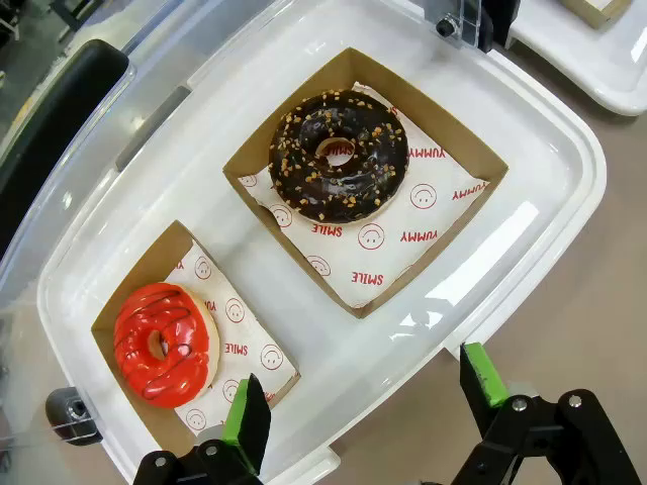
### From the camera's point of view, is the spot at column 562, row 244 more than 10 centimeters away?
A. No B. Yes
B

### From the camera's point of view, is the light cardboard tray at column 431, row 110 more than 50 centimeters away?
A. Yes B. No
B

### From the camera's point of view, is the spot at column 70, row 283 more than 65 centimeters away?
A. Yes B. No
B

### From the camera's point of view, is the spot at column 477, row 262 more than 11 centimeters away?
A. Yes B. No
A

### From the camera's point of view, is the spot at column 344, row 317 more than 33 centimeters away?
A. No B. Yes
A

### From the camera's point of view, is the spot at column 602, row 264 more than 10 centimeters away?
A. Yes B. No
A

